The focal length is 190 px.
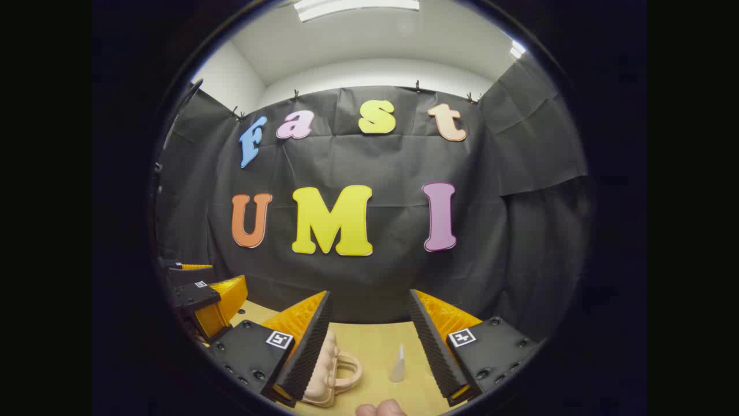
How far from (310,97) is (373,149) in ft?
2.01

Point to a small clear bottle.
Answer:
(398,364)

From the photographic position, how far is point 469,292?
81.8 cm

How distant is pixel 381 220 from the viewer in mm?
828

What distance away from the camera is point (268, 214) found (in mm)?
882

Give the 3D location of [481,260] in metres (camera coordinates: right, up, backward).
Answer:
(0.577, -0.200, -0.821)

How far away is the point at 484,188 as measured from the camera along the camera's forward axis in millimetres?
847

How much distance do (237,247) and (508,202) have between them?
5.133ft

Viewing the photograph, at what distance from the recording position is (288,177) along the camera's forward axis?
0.88 metres

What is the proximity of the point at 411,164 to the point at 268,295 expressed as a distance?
1.07m

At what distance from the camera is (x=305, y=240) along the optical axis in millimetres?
840

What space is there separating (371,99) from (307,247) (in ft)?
3.18

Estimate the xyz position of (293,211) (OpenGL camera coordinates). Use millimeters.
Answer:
(-357, 78, -869)

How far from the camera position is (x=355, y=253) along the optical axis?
0.83 meters

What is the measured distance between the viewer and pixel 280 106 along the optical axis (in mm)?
915
